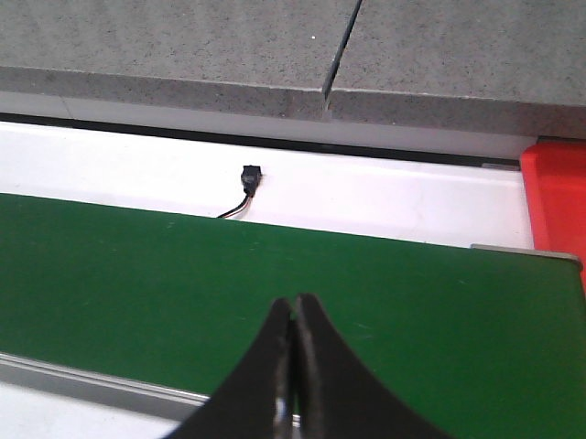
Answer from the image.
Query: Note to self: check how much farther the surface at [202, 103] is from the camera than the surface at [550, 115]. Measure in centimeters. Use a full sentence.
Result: The range offset of the surface at [202, 103] beyond the surface at [550, 115] is 9.3 cm.
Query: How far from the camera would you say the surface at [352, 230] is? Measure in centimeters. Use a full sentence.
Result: Measured from the camera, the surface at [352, 230] is 46.2 cm away.
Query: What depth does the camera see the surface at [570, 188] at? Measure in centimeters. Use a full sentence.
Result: Judging by eye, the surface at [570, 188] is 47.1 cm from the camera.
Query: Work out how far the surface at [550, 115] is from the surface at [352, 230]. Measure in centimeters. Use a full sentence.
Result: The surface at [550, 115] and the surface at [352, 230] are 21.6 cm apart.
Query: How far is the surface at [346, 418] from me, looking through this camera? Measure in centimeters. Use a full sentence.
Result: The surface at [346, 418] has a depth from the camera of 6.4 cm.
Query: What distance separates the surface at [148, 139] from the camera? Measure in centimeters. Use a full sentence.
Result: Looking through the camera, the surface at [148, 139] is about 59.3 cm away.
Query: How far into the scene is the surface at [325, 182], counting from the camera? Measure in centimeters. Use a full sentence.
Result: The camera is separated from the surface at [325, 182] by 51.1 cm.
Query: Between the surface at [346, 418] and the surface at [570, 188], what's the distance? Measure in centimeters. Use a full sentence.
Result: The surface at [570, 188] lies at a distance from the surface at [346, 418] of about 49.9 cm.
